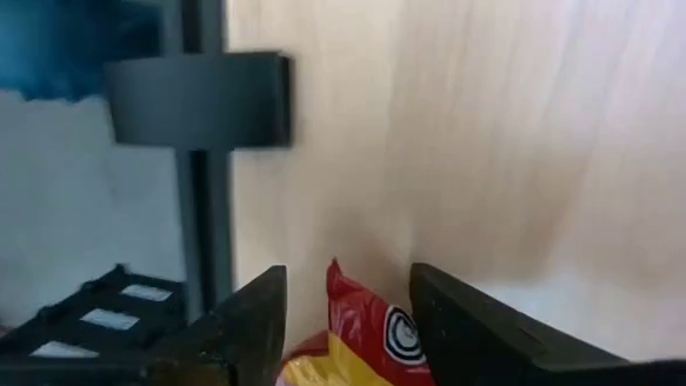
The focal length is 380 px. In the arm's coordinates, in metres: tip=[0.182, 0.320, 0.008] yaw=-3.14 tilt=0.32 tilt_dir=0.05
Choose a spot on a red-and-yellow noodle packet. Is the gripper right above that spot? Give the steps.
Red-and-yellow noodle packet: at (371, 352)
Going straight down, the gripper lands at: (347, 278)
Gap right in the image ~ 0.010 m
Gap up in the image ~ -0.009 m
Image right, in the arm's axes = (cos(yaw), sin(yaw)) = (cos(-3.14), sin(-3.14)) = (-1.000, -0.002)
Image up, in the arm's axes = (-sin(yaw), cos(yaw)) = (0.002, -1.000)
Move = gap right * image right + gap up * image up = 0.010 * (-1.000, -0.002) + (-0.009) * (0.002, -1.000) = (-0.010, 0.009) m
Target = tip + move = (0.182, 0.320) + (-0.010, 0.009) = (0.172, 0.329) m
Distance to move = sqrt((-0.010)**2 + 0.009**2) = 0.013 m
Lined up (within 0.02 m)? 0.013 < 0.02, so yes
